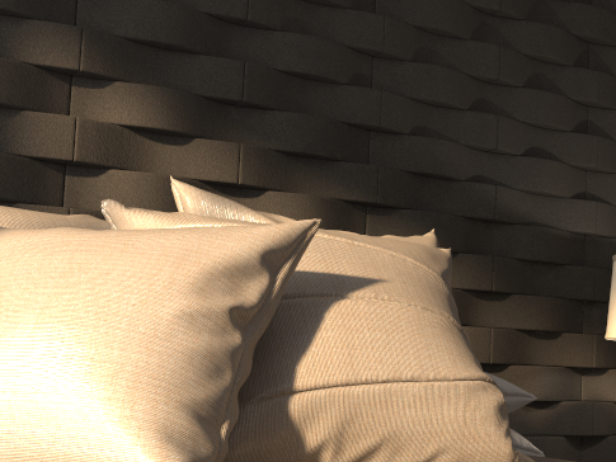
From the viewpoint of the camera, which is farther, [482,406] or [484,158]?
[484,158]

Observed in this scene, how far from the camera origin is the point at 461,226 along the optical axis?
119 inches

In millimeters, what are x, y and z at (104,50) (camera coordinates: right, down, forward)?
(-446, -400, 2522)

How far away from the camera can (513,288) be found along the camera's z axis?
311 cm

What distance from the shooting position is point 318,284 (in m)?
1.65

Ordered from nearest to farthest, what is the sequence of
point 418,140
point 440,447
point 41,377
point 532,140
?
point 41,377 < point 440,447 < point 418,140 < point 532,140

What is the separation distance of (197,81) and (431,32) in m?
0.74

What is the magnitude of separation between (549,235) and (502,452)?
1618 mm

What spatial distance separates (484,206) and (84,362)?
1.90 metres

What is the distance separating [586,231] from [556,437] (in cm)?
61

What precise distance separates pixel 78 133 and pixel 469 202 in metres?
1.11

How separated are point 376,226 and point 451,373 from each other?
1.31m

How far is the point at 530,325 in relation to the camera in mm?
3121

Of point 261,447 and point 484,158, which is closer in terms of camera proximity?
point 261,447

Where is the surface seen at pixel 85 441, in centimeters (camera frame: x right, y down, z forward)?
(-25, 24, 129)

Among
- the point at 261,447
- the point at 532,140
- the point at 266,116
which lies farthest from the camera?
the point at 532,140

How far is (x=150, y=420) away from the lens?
129 centimetres

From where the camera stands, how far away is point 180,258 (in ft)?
4.75

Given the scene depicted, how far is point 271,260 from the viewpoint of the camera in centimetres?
151

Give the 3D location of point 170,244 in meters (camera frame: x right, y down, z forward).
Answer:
(-0.18, 0.02, 1.47)

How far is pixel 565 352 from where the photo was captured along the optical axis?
126 inches

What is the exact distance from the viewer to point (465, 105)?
10.1 feet

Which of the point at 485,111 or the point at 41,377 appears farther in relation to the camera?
the point at 485,111
